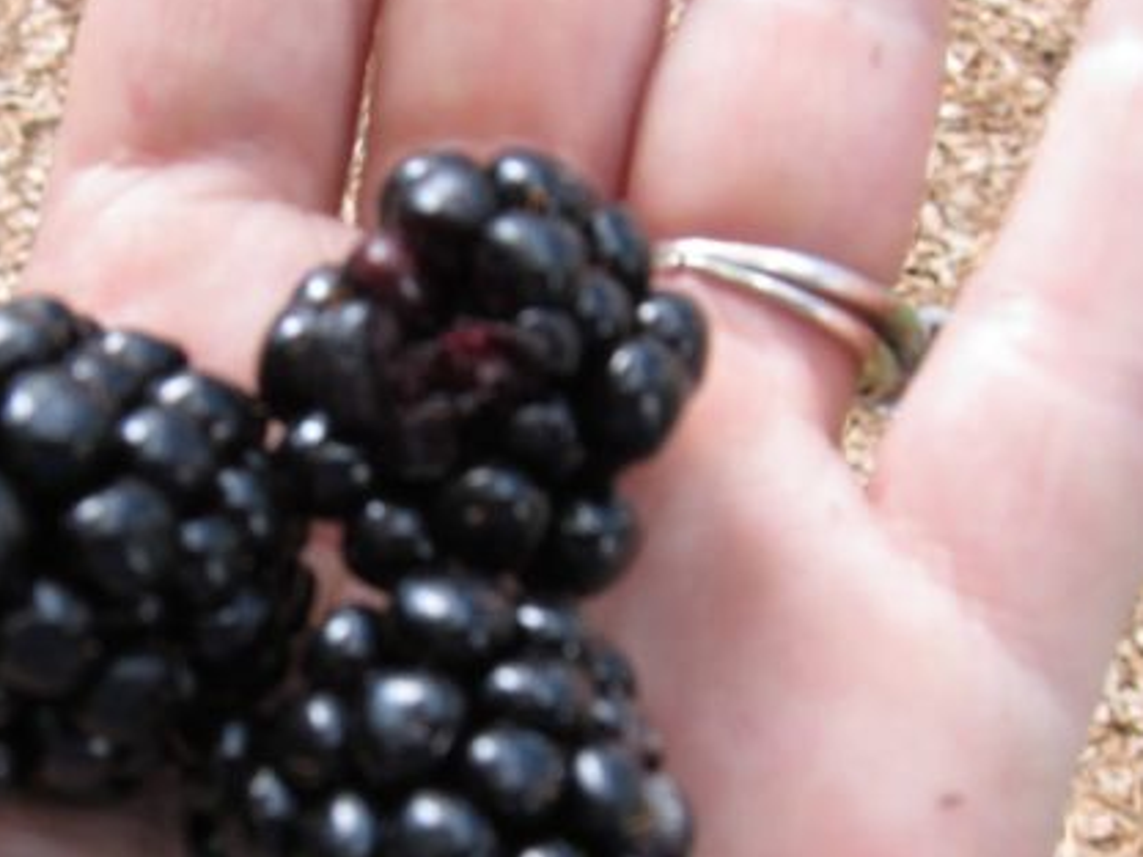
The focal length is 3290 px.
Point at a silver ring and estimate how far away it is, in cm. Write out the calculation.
Location: (822, 303)
Endpoints: (666, 240), (924, 355)
Apparent size = sqrt((924 - 666)^2 + (355 - 240)^2) = 282 px
Actual size ≈ 2.1 cm
Distance = focal length * actual size / apparent size = 3290 * 2.1 / 282 = 24.5 cm
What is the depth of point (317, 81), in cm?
24.6
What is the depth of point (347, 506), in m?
0.202
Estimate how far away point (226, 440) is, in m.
0.200
